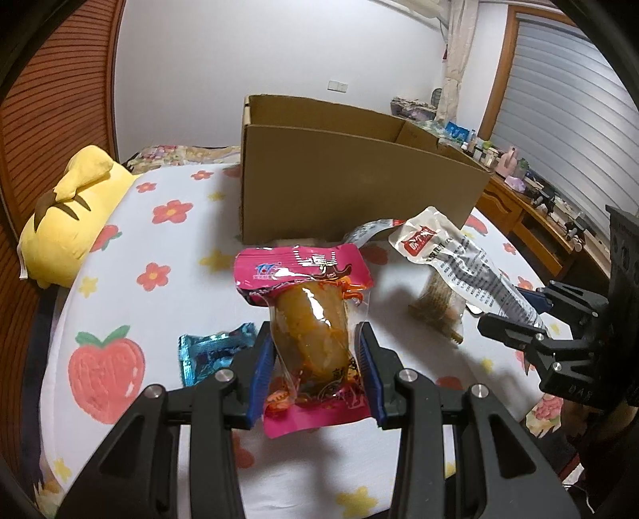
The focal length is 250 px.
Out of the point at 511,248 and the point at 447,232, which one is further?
the point at 511,248

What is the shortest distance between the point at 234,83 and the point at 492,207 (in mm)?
2027

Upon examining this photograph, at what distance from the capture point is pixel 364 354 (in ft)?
0.31

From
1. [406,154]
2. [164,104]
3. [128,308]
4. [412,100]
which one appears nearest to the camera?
[128,308]

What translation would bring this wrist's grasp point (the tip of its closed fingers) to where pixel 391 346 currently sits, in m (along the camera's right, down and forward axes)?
(0.062, 0.033, 0.060)

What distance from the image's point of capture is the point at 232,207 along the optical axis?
290 mm

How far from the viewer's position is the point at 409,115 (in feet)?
5.75

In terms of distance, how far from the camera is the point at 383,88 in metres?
1.76

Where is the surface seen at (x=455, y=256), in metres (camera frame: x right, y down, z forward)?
(0.110, -0.006, 0.174)

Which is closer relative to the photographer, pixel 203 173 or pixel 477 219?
pixel 203 173

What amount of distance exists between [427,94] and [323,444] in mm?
2753

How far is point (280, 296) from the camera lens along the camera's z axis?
0.11m

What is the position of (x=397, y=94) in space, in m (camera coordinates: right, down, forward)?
(0.756, -1.613, 1.822)

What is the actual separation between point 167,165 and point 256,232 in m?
1.01

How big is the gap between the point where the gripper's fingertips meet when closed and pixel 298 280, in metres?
0.03

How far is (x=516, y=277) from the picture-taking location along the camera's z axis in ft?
1.01

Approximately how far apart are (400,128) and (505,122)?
5.837 feet

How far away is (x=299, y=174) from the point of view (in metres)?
0.20

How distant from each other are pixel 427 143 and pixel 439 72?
2.41 metres

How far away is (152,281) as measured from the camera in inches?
7.37

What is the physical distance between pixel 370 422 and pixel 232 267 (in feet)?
0.58

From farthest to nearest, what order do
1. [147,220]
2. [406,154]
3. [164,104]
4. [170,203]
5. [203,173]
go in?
[164,104] > [203,173] > [170,203] > [147,220] > [406,154]

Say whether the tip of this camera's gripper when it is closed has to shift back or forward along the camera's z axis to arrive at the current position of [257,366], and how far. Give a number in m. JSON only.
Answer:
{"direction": "back", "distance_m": 0.046}

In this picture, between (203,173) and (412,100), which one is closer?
(203,173)

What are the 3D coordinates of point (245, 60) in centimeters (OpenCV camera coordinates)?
(-55.8, -157.5, 133.2)

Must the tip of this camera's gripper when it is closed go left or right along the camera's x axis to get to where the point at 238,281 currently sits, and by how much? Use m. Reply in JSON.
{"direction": "left", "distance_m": 0.046}

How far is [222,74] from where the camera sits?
4.472ft
